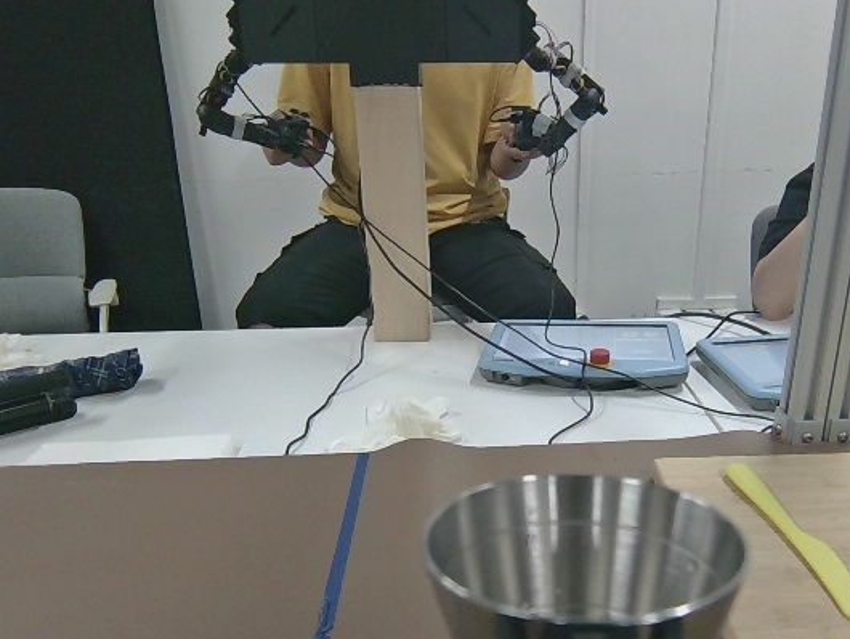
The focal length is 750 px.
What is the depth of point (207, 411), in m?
0.981
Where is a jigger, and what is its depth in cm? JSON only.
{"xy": [586, 588], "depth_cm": 14.4}
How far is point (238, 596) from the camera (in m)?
0.466
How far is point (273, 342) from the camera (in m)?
1.234
